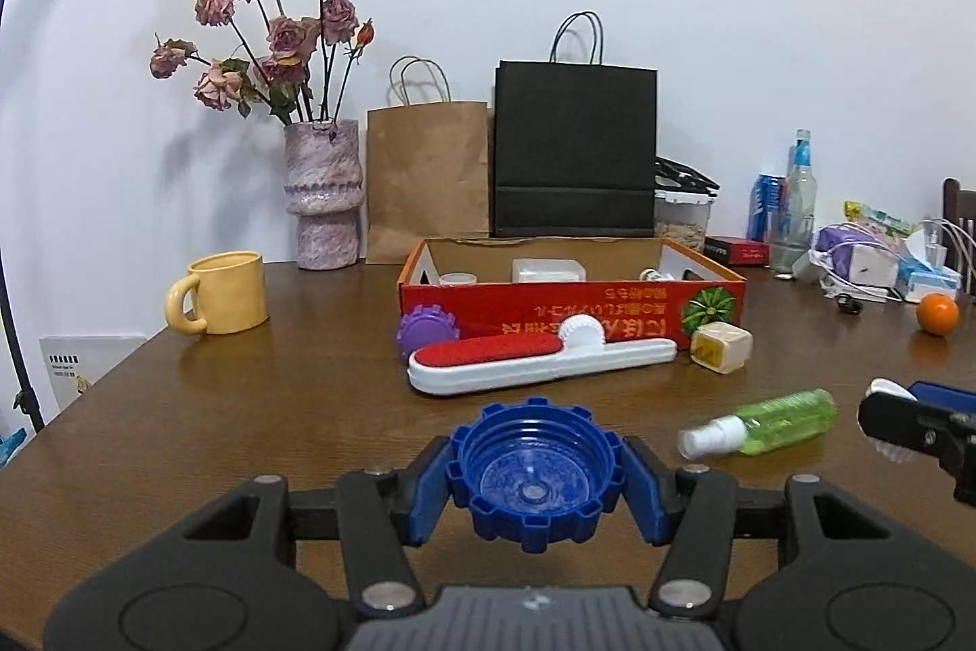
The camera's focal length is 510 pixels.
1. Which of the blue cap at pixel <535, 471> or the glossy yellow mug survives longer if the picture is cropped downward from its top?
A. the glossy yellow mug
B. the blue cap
B. the blue cap
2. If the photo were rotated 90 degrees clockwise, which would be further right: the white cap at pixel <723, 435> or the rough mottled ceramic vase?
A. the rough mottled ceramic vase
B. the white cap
A. the rough mottled ceramic vase
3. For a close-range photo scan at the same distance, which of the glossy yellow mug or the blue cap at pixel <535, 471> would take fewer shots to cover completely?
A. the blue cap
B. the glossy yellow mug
A. the blue cap
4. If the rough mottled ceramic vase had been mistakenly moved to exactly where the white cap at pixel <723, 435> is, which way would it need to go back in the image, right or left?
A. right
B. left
B. left
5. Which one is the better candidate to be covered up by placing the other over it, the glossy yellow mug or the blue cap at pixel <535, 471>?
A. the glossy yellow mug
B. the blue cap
B. the blue cap
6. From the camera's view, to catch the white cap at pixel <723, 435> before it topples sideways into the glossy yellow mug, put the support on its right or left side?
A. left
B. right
A. left
